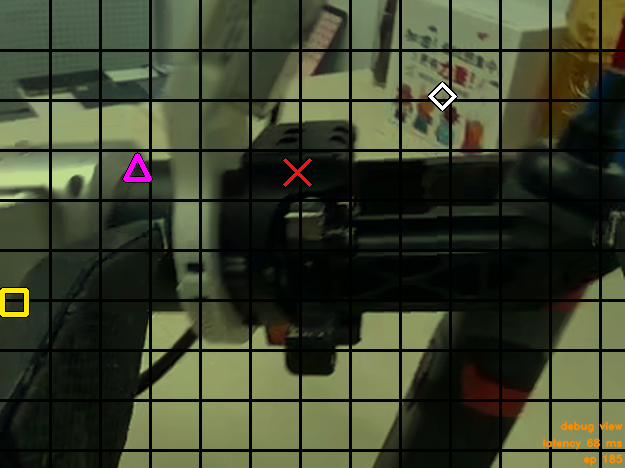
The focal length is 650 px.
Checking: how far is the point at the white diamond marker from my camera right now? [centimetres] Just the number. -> 69.1
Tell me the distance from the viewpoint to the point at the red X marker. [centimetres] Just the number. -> 17.7
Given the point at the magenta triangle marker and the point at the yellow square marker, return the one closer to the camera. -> point at the yellow square marker
